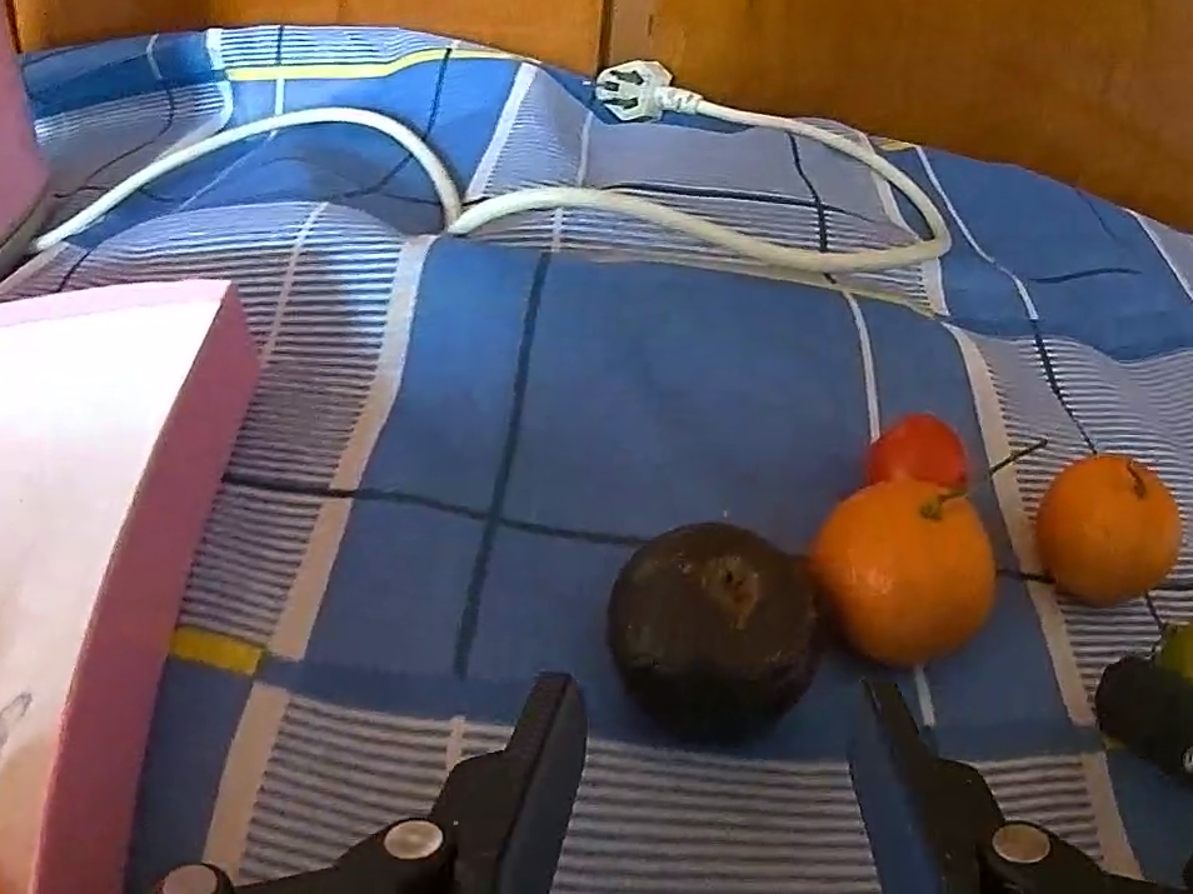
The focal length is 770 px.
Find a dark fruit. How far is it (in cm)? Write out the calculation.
Location: (714, 628)
Edges: (681, 526), (750, 733)
Size in the image = √((750 - 681)² + (733 - 526)²) = 218 px
Real size ≈ 4.1 cm
Distance = focal length · real size / size in the image = 770 · 4.1 / 218 = 14.5 cm
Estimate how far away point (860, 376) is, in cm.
21.7
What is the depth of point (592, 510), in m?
0.170
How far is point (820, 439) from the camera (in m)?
0.199
